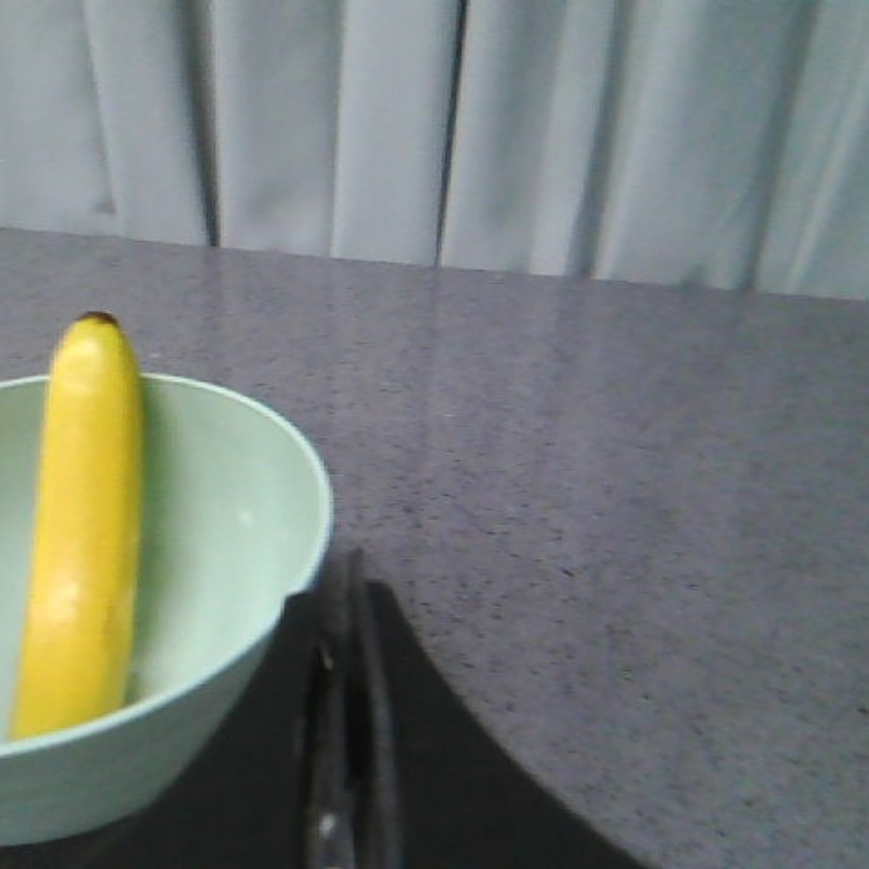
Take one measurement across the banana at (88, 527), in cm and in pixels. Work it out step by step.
True size ~ 3.8 cm
Opposite edges: (35, 522), (138, 533)
Size in pixels = sqrt((138 - 35)**2 + (533 - 522)**2) = 104 px
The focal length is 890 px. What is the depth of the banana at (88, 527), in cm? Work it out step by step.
Depth = focal length * true size / size in pixels = 890 * 3.8 / 104 = 32.5 cm
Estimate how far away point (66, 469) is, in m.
0.34
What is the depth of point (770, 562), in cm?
42.6
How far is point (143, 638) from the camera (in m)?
0.37
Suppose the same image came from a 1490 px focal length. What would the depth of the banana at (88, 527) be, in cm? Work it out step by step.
Depth = focal length * true size / size in pixels = 1490 * 3.8 / 104 = 54.4 cm
